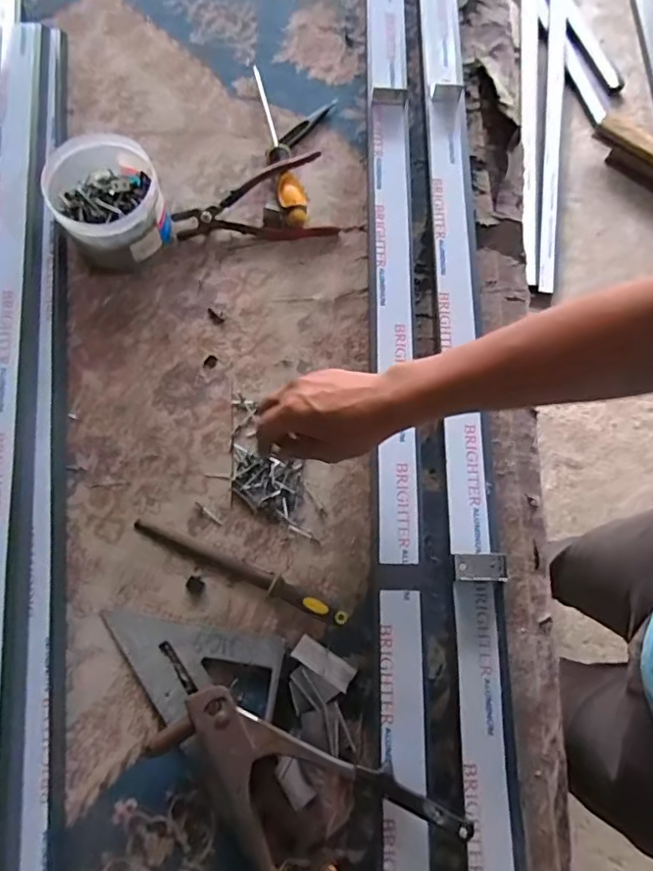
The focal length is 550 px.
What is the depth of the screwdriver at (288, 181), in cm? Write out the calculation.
Edge pixels: (253, 65), (306, 226)
Physical size parallel to the image plane ≈ 21.0 cm
Size in the image = √((306 − 253)² + (226 − 65)²) = 169 px
Depth = focal length × physical size / size in the image = 550 × 21.0 / 169 = 68.3 cm
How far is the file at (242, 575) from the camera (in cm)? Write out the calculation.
Edge pixels: (134, 524), (348, 619)
Physical size parallel to the image plane ≈ 22.9 cm
Size in the image = √((348 − 134)² + (619 − 524)²) = 234 px
Depth = focal length × physical size / size in the image = 550 × 22.9 / 234 = 53.8 cm
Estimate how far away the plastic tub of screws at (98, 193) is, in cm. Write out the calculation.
Edge pixels: (106, 133), (106, 268)
Physical size parallel to the image plane ≈ 15.2 cm
Size in the image = 268 − 133 = 135 px
Depth = focal length × physical size / size in the image = 550 × 15.2 / 135 = 61.9 cm
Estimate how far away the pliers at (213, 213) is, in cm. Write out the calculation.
Edge pixels: (171, 215), (338, 232)
Physical size parallel to the image plane ≈ 20.0 cm
Size in the image = √((338 − 171)² + (232 − 215)²) = 168 px
Depth = focal length × physical size / size in the image = 550 × 20.0 / 168 = 65.5 cm
